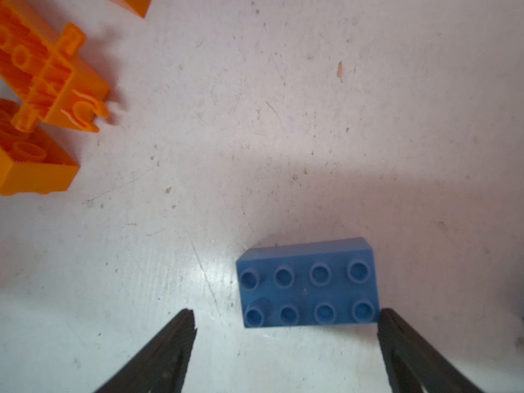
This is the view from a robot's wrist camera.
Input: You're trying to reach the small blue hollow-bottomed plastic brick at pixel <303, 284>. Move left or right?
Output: For the small blue hollow-bottomed plastic brick at pixel <303, 284>, it's right.
